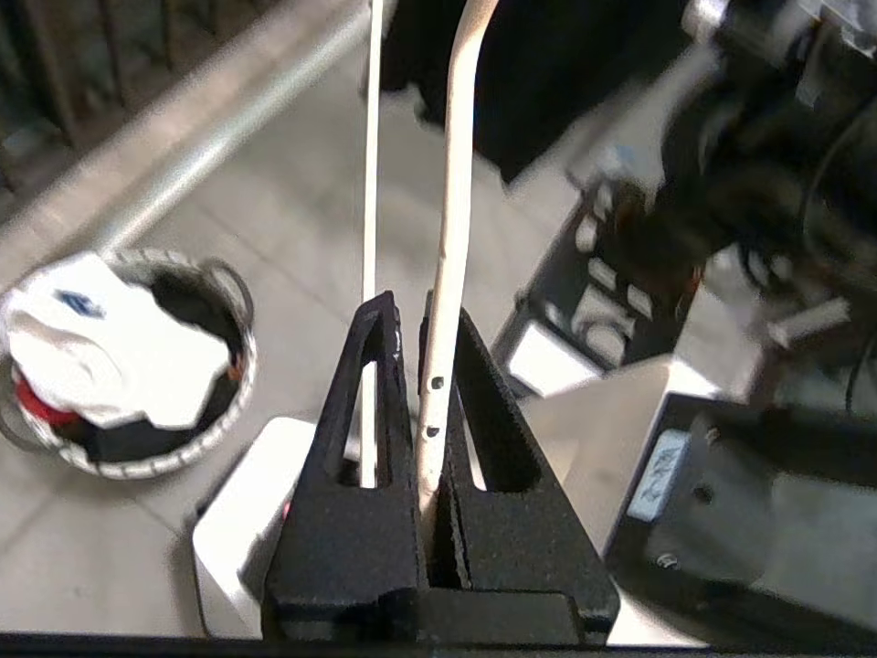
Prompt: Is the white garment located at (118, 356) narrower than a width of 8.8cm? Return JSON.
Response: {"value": false}

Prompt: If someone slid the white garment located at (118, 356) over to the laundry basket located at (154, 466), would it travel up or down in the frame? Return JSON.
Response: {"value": "down"}

